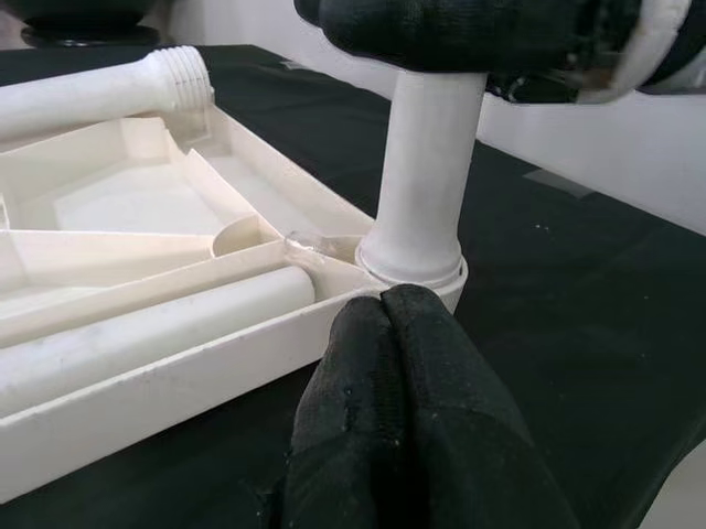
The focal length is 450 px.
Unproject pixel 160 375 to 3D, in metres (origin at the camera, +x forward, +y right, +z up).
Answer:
(0.159, -0.070, -0.036)

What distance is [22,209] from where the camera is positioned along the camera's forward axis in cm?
29.4

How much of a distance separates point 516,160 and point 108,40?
74.1 centimetres

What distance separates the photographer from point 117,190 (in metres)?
0.329

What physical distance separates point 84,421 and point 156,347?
0.117ft

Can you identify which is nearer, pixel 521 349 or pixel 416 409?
pixel 416 409

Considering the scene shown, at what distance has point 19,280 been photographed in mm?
231

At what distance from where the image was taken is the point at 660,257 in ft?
1.118

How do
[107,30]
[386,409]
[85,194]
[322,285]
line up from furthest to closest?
[107,30], [85,194], [322,285], [386,409]

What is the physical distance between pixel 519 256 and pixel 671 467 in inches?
6.27

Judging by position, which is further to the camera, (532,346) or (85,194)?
(85,194)

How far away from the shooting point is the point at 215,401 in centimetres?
18.2

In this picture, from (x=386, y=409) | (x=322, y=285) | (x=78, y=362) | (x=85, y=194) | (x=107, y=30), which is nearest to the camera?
(x=386, y=409)

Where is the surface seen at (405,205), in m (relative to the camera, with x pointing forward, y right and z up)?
(0.194, 0.020, 0.028)

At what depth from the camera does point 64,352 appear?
0.545 ft

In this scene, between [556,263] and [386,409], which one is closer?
[386,409]

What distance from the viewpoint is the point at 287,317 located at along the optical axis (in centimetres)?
18.0

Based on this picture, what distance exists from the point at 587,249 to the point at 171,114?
1.132 feet

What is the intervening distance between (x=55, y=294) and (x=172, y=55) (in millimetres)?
208

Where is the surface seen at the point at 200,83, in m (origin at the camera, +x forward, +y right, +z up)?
(0.358, -0.126, 0.151)

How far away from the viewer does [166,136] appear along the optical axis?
0.352 metres

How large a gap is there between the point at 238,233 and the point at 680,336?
261 millimetres

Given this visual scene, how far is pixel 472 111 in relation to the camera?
0.171 m
